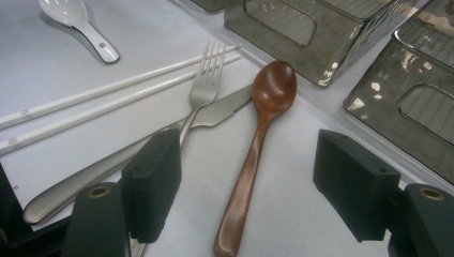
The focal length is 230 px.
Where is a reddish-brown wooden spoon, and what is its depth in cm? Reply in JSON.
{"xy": [257, 145], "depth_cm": 18.3}
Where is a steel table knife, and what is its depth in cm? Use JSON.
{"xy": [223, 109], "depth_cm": 20.9}
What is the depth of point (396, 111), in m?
0.185
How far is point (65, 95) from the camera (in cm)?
20.7
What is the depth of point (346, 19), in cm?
18.3
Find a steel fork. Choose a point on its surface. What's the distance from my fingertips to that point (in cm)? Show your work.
Where the fingertips would meet: at (245, 142), depth ≈ 11.2 cm
Steel fork: at (207, 80), depth ≈ 22.4 cm
Ahead = object depth - fingertip depth = 22.4 - 11.2 = 11.2 cm
Right of the fingertips ≈ -2.8 cm
Down from the fingertips ≈ -5.2 cm
Total distance = √(ahead² + right² + down²) = √(11.2² + (-2.8)² + (-5.2)²) = 12.7 cm
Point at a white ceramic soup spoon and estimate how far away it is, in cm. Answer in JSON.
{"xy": [80, 20], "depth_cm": 25.6}
